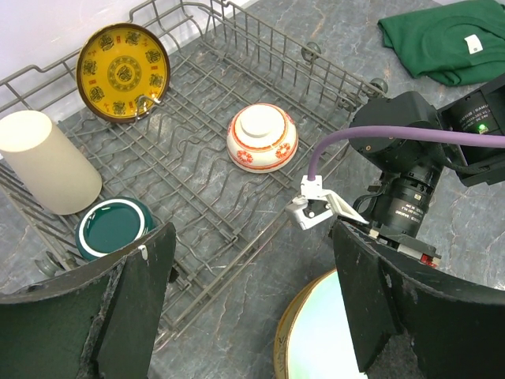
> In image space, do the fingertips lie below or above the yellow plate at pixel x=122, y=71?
In the picture, the fingertips are below the yellow plate at pixel x=122, y=71.
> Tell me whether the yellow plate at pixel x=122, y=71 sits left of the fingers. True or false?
True.
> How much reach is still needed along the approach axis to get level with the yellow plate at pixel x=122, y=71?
The yellow plate at pixel x=122, y=71: 365 millimetres.
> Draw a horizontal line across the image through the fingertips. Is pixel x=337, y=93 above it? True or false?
True.
